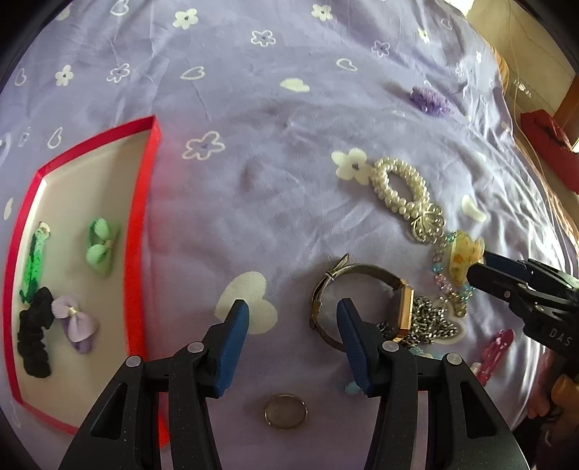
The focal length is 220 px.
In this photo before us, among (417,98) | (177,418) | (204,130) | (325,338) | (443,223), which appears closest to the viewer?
(177,418)

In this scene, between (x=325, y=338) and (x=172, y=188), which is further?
(x=172, y=188)

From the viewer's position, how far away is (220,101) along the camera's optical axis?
0.205 metres

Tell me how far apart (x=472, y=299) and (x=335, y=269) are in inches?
4.91

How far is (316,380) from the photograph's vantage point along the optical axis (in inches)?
4.24

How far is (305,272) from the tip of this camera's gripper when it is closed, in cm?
2.3

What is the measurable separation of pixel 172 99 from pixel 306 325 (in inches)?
11.25

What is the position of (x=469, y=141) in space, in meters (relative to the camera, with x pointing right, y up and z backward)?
(0.313, 0.189, -0.267)

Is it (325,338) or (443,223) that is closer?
(325,338)

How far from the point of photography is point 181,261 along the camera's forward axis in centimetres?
13.6

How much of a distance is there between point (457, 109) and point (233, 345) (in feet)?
2.109

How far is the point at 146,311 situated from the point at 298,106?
0.779 ft

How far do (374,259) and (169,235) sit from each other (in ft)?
0.480

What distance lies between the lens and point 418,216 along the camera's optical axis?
0.164 m

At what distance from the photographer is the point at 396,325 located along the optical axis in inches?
4.48

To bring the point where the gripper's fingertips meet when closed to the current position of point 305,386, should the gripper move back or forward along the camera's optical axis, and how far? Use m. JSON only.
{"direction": "back", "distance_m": 0.025}

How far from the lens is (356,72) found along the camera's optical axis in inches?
10.67

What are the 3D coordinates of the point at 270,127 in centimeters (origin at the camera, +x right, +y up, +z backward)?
(-2.2, 11.8, -19.6)

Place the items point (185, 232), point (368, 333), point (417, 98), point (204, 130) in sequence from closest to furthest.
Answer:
point (368, 333) < point (185, 232) < point (204, 130) < point (417, 98)

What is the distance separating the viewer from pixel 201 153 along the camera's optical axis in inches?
7.16

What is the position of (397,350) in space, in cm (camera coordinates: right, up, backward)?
(3.9, -3.9, -7.1)

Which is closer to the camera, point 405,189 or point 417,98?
point 405,189

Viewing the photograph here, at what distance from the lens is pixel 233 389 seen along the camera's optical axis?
10.3 cm

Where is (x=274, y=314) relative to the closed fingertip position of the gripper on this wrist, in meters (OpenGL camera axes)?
(-0.010, -0.004, 0.005)

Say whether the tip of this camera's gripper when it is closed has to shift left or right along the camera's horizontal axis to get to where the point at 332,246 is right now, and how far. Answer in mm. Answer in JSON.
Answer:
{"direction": "right", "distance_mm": 27}

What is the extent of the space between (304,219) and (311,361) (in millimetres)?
94

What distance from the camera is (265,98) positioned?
21.0cm
